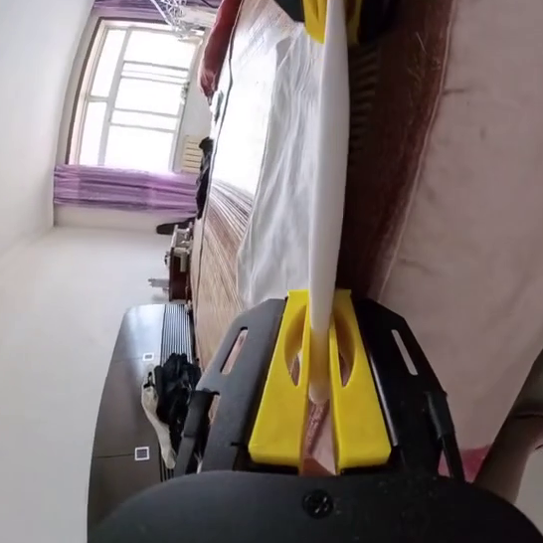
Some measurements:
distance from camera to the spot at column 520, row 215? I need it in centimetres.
I'd estimate 13.5 cm.
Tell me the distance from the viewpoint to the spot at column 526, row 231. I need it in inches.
Roughly 5.4 in.
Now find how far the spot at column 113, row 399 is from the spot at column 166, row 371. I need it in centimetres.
Close to 87.6 cm.
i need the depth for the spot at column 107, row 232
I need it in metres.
4.863 m.
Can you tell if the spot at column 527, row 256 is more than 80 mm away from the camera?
Yes.
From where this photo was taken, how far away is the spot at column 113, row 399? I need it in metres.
I'd say 1.771 m.
